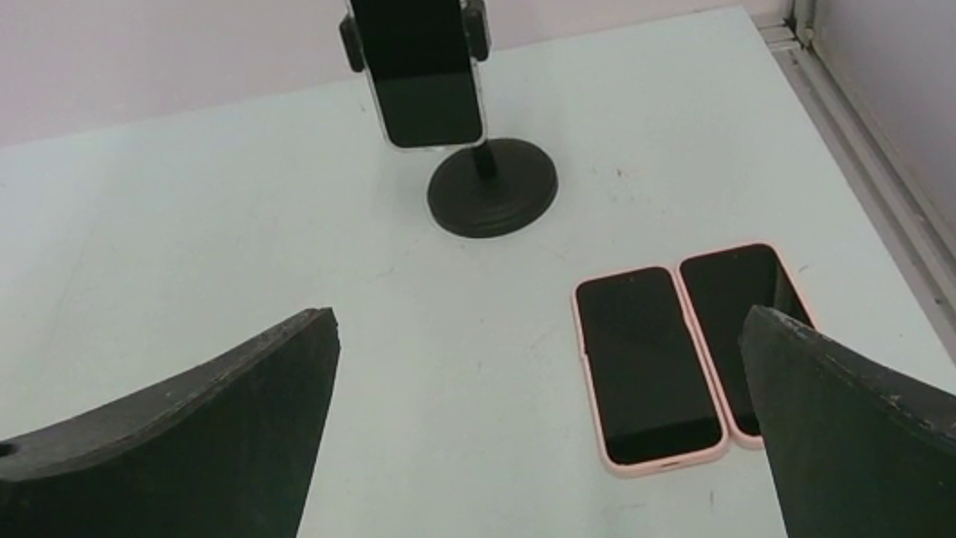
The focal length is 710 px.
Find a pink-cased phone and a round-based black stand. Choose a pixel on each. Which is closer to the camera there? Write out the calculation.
Pink-cased phone: at (702, 455), depth ≈ 40.7 cm
Round-based black stand: at (492, 188), depth ≈ 58.1 cm
Compare the depths: 40.7 < 58.1
Closer: pink-cased phone
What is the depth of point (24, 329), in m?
0.584
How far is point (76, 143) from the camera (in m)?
0.773
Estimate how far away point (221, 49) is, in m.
0.744
